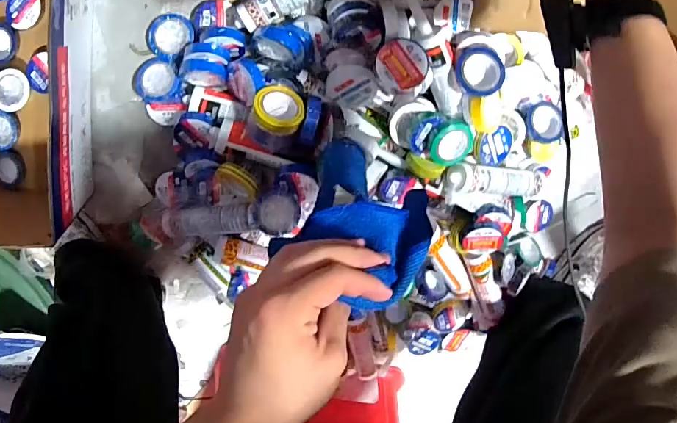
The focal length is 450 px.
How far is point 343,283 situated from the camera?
26.6cm

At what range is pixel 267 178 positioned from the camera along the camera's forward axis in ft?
2.08

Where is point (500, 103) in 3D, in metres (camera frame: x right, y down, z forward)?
(0.242, -0.155, 0.629)

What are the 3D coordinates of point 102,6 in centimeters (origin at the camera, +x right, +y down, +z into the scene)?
(-35.9, -31.0, 57.4)

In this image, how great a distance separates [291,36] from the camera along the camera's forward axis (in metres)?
0.57

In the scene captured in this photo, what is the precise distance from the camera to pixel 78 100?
57.3cm

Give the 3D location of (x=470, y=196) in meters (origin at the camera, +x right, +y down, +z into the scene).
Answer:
(0.202, -0.020, 0.674)

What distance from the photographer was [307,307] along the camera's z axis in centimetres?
24.8

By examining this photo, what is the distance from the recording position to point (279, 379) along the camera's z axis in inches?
9.47

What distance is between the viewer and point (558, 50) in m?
0.34

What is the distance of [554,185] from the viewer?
81.8cm

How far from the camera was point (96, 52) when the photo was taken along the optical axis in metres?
0.60
